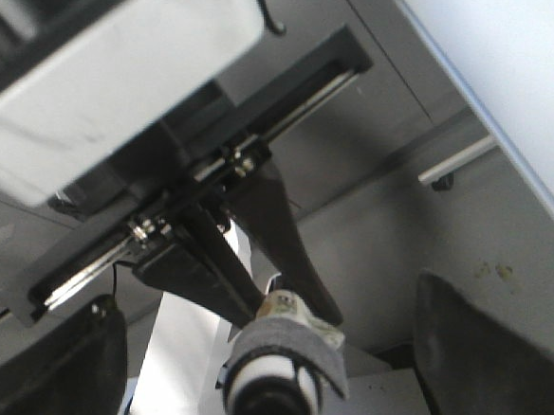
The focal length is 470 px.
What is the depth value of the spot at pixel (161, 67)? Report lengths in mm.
It's 97 millimeters away.
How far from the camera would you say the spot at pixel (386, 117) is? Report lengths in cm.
103.1 centimeters.
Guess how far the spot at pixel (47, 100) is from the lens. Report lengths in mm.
Depth: 91 millimeters.
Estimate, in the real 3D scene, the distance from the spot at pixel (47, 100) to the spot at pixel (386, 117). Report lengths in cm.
About 99.9 centimeters apart.
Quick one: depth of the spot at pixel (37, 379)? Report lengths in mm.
The spot at pixel (37, 379) sits about 76 millimeters away.
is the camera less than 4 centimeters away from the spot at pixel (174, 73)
No
